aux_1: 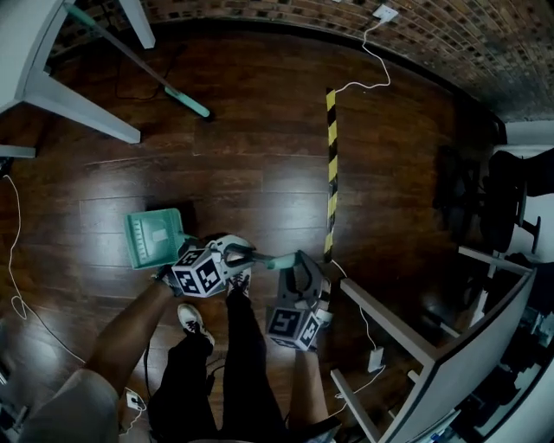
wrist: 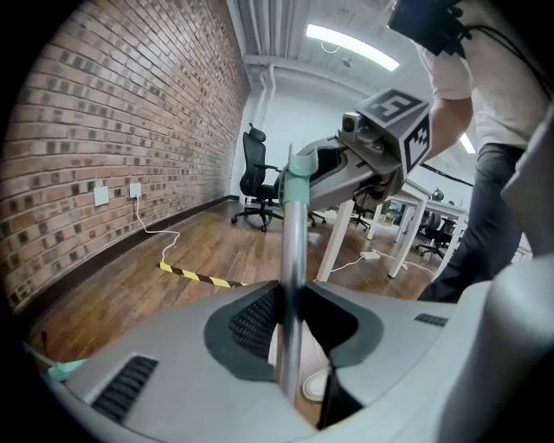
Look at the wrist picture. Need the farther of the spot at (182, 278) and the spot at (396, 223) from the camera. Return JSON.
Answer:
{"answer": "spot at (396, 223)"}
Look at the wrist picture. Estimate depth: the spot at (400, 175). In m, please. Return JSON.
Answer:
{"answer_m": 0.11}
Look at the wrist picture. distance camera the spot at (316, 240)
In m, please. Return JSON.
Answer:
{"answer_m": 1.33}
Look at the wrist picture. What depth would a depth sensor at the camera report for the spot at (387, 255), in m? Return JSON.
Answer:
{"answer_m": 1.22}
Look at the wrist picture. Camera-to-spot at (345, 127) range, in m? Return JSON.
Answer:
{"answer_m": 0.13}
